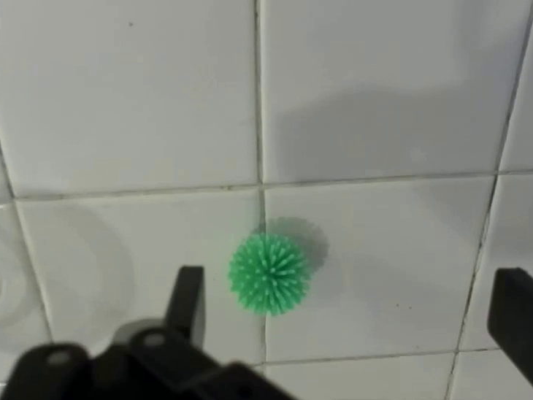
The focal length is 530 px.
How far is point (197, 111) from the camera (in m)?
0.227
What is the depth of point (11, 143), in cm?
22.9
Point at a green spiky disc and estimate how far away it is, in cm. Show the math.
Pixel: (269, 270)
Opposite edges: (229, 271), (309, 276)
Size in pixels = √((309 - 229)² + (276 - 271)²) = 80 px
Real size ≈ 3.8 cm
Distance from the camera = focal length × real size / size in pixels = 530 × 3.8 / 80 = 25.2 cm
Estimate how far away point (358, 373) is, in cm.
31.1
